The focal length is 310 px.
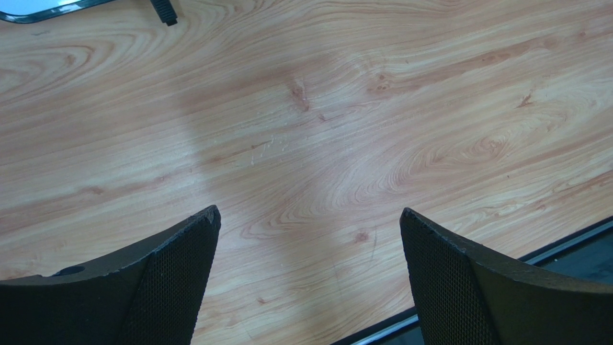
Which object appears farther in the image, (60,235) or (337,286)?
(337,286)

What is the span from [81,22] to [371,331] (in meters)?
0.438

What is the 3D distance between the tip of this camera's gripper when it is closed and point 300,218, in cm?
19.0

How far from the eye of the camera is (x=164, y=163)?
0.968 feet

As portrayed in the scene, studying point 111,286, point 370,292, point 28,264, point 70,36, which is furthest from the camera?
point 370,292

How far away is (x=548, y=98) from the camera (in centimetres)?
38.7

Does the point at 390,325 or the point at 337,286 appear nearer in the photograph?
the point at 337,286

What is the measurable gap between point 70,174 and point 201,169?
11.4 centimetres

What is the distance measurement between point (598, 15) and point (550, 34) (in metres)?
0.073

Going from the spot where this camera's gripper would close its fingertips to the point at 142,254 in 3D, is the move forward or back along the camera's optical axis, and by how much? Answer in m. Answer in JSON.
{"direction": "back", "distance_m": 0.063}

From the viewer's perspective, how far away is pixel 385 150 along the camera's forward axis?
34.7 centimetres

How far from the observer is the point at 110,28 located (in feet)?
0.874

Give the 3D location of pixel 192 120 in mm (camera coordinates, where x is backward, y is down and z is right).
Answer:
(-295, -52, -113)

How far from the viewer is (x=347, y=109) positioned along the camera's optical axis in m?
0.329

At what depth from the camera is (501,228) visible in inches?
15.89

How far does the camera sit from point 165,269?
0.094m

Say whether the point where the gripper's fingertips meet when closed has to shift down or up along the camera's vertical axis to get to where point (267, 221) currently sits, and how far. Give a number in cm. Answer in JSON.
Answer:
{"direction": "down", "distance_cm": 2.9}

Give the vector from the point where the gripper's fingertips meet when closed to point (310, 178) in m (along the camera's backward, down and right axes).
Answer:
(-0.182, -0.016, 0.000)

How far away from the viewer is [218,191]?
31.1cm

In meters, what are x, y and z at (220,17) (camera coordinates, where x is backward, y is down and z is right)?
(-0.285, -0.146, -0.083)

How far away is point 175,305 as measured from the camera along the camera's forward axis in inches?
3.95

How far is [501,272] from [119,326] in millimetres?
92

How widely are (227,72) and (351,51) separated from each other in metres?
0.127

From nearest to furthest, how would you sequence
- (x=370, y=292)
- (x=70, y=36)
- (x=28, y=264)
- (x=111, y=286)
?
(x=111, y=286) → (x=70, y=36) → (x=28, y=264) → (x=370, y=292)

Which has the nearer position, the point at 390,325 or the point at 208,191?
the point at 208,191

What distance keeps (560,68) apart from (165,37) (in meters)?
0.455

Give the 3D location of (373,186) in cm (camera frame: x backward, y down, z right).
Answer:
(-35.1, 1.2, 7.1)
